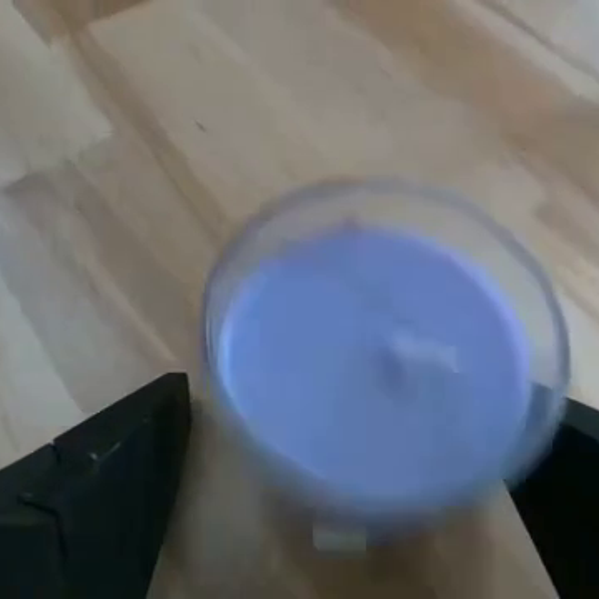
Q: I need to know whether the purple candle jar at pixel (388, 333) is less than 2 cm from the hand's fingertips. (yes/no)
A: no
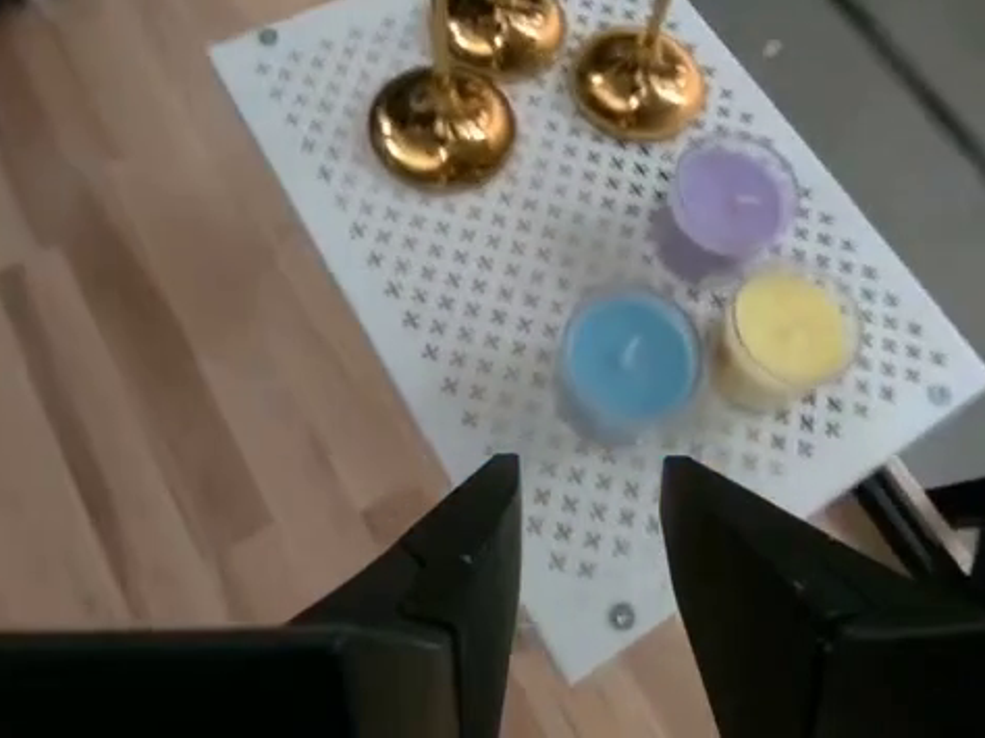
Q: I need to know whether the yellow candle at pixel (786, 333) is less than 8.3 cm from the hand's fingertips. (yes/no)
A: no
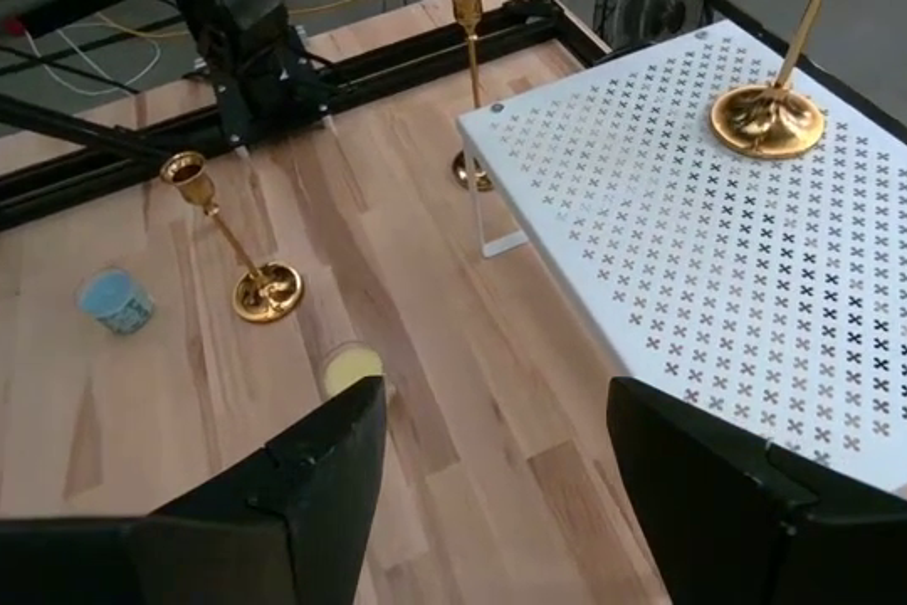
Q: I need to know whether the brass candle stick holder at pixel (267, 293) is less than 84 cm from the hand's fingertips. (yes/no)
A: yes
